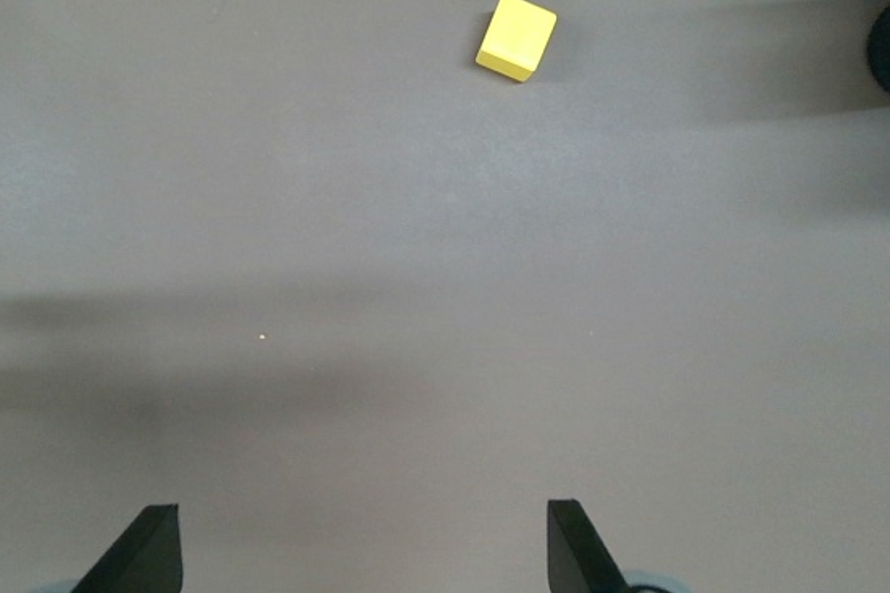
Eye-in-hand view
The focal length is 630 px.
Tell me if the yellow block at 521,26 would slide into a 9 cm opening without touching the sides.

Yes.

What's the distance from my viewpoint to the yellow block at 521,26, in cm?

Around 51.6 cm.

